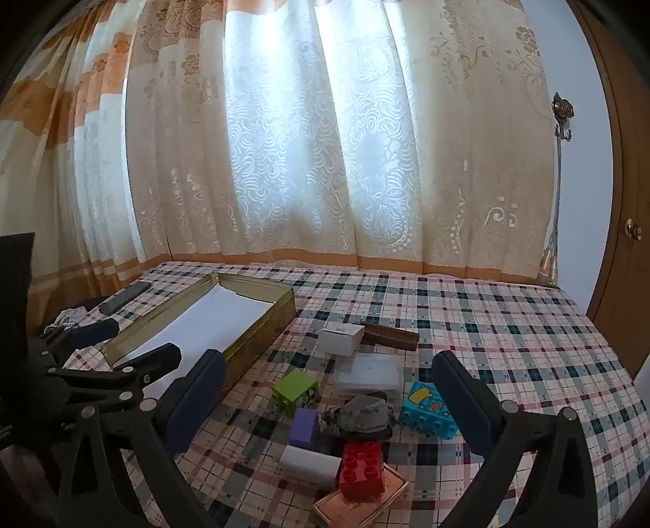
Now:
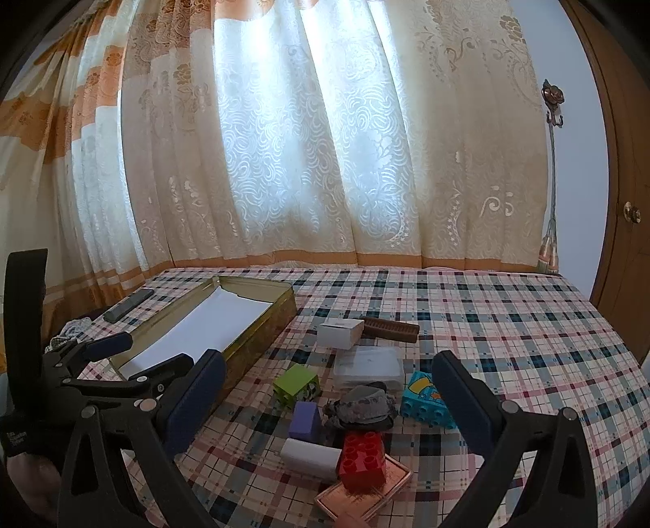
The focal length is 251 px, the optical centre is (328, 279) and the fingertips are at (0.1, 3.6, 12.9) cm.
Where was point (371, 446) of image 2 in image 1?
[371, 456]
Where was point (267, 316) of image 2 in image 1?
[267, 317]
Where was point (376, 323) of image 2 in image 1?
[376, 330]
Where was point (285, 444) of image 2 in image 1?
[285, 451]
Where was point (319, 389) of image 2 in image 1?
[317, 394]
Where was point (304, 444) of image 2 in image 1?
[304, 452]
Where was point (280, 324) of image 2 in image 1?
[279, 326]
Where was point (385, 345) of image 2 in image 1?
[384, 353]
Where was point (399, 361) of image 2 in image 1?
[399, 369]
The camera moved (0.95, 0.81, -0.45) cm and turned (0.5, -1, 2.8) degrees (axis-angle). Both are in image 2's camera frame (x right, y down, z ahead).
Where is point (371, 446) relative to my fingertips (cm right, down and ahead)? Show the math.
In image 1: (371, 456)
Lens distortion: too large to triangulate
Depth: about 16.1 cm
Right of the camera: about 3.3 cm
Down from the camera: about 13.0 cm
From the fingertips = (right, down, depth) - fingertips = (3.3, 13.0, 16.1) - (0.1, 3.6, 12.9) = (3.2, 9.4, 3.2) cm
Between the fingers? no
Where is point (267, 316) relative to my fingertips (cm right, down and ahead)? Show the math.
In image 1: (267, 317)
Lens distortion: small
Without the rotation = (267, 317) rotated by (-0.5, 1, -2.8) degrees = (274, 322)
Shift in x = 274 - 267 = 7 px, too small to triangulate
Depth: about 33.9 cm
Right of the camera: about -8.5 cm
Down from the camera: about 5.1 cm
From the fingertips = (right, down, depth) - fingertips = (-8.5, 5.1, 33.9) - (0.1, 3.6, 12.9) = (-8.6, 1.5, 21.0) cm
Between the fingers? no
